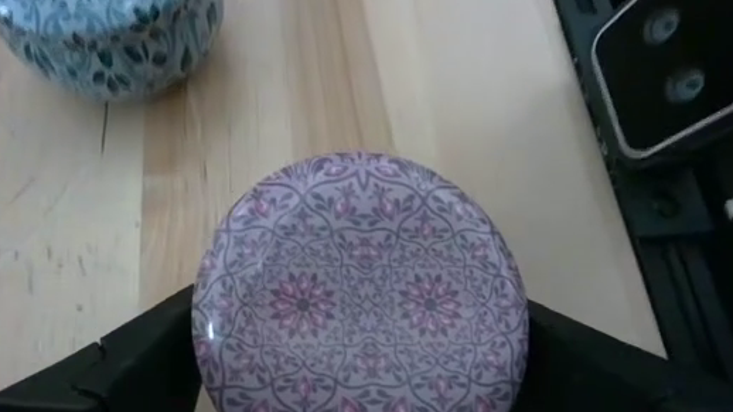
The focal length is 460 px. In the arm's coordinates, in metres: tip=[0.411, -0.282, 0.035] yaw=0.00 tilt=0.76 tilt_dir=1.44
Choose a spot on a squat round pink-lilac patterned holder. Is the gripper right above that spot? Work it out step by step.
Squat round pink-lilac patterned holder: pixel (361, 313)
Spot straight below the gripper: (347, 304)
Error right in the picture ≈ -0.003 m
Error up in the picture ≈ -0.009 m
Picture right, in the arm's axes = (cos(yaw), sin(yaw)) = (cos(0.00), sin(0.00)) = (1.000, 0.000)
Picture up, in the arm's axes = (-sin(yaw), cos(yaw)) = (0.000, 1.000)
Move = error right × picture right + error up × picture up = -0.003 × (1.000, 0.000) + (-0.009) × (0.000, 1.000) = (-0.003, -0.009) m
New position = tip + move = (0.411, -0.282) + (-0.003, -0.009) = (0.408, -0.291) m
Distance to move = √((-0.003)² + (-0.009)²) = 0.009 m
Lined up (within 0.02 m)? 0.009 < 0.02, so yes
